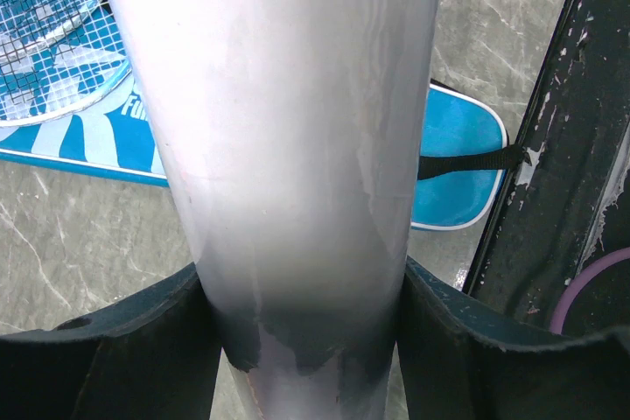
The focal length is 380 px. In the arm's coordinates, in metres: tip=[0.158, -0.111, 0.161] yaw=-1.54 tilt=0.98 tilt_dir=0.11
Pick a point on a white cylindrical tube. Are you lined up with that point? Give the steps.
White cylindrical tube: at (284, 80)
Going straight down, the gripper lands at: (313, 256)
Gap right in the picture: about 0.012 m (measured in the arm's xy plane; from this camera angle, the point appears left of the landing spot)
Gap up in the picture: about 0.030 m
Picture right, in the arm's axes = (cos(yaw), sin(yaw)) = (cos(-1.54), sin(-1.54)) = (0.031, -1.000)
Picture up, in the arm's axes = (-sin(yaw), cos(yaw)) = (1.000, 0.031)
Move = gap right * picture right + gap up * picture up = 0.012 * (0.031, -1.000) + 0.030 * (1.000, 0.031) = (0.030, -0.011) m
Target = tip + move = (0.158, -0.111) + (0.030, -0.011) = (0.188, -0.122) m
Distance to move = sqrt(0.030^2 + (-0.011)^2) = 0.032 m
Lined up (within 0.02 m)? 0.032 >= 0.02, so no
